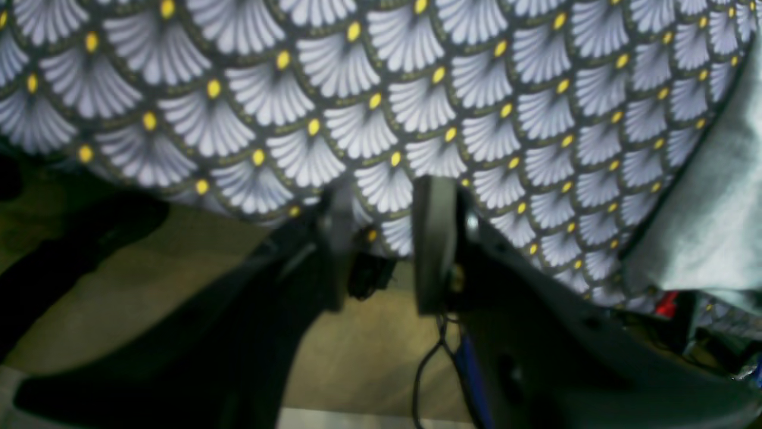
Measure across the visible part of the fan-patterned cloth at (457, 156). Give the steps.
Physical size ≈ 30.3 cm
Endpoints: (43, 156), (687, 156)
Size in the image = 687 - 43 = 644 px
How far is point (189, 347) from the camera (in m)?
0.055
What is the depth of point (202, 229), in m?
0.937
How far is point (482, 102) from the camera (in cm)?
14.4
